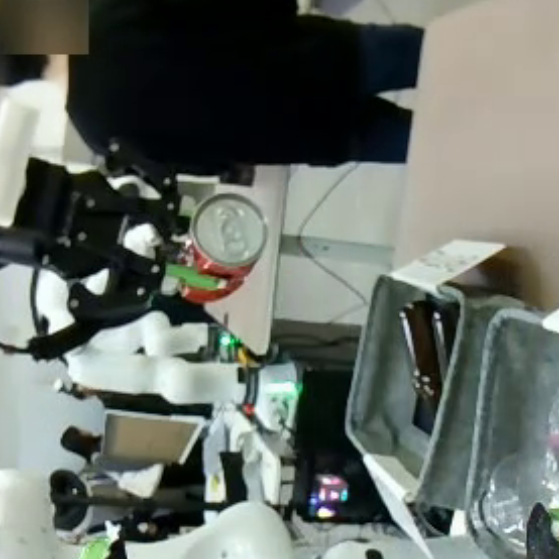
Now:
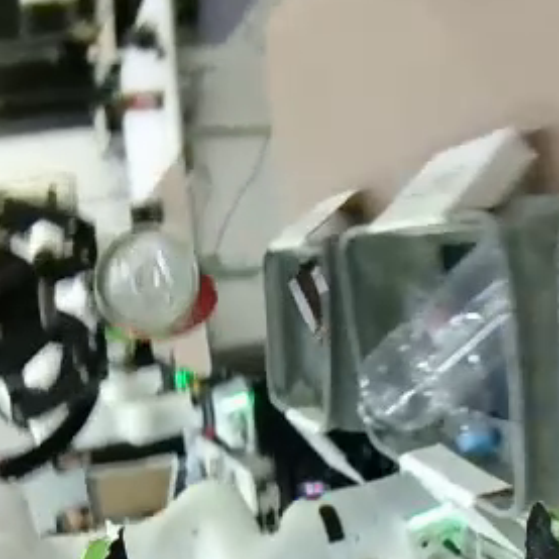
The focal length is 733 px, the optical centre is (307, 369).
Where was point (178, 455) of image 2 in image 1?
[206, 417]
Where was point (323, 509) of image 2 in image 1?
[370, 553]
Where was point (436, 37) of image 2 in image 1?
out of view
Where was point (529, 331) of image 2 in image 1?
out of view
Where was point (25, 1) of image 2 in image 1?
out of view
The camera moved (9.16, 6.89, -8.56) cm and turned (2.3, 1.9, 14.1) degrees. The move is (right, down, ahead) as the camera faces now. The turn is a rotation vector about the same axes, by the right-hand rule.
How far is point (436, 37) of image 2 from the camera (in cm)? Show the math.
Match in image 1: out of view, so can't triangulate
Estimated depth ≈ 63.1 cm
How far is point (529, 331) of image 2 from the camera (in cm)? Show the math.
Match in image 1: out of view, so can't triangulate
Estimated depth ≈ 46.0 cm
